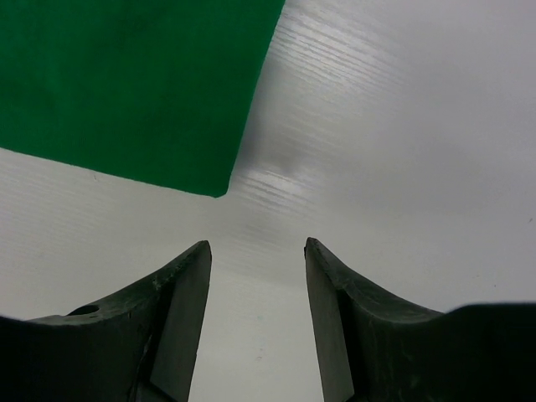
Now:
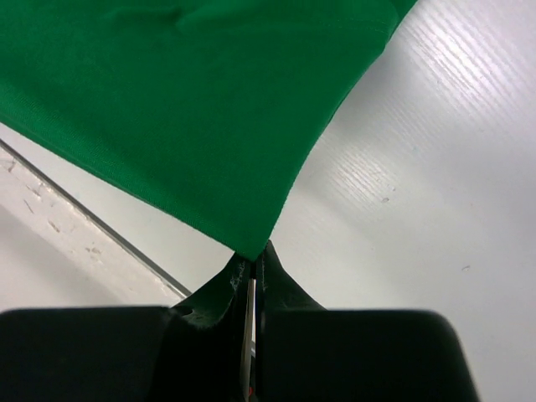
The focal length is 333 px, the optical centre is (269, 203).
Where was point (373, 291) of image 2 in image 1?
out of view
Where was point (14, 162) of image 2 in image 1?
out of view
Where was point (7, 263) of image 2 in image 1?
out of view
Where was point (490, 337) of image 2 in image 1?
out of view
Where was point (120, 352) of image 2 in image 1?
on the gripper
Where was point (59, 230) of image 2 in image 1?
out of view
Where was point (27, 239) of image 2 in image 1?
out of view
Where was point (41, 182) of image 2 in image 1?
out of view
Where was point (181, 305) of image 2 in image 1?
on the gripper
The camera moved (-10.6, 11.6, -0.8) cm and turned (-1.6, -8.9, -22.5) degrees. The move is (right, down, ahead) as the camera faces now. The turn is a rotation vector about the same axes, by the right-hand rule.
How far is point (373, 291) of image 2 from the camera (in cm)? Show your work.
In image 1: out of view, so can't triangulate
Depth ≈ 32.0 cm
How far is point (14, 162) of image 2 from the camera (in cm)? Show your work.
In image 1: out of view, so can't triangulate
Depth ≈ 36.1 cm
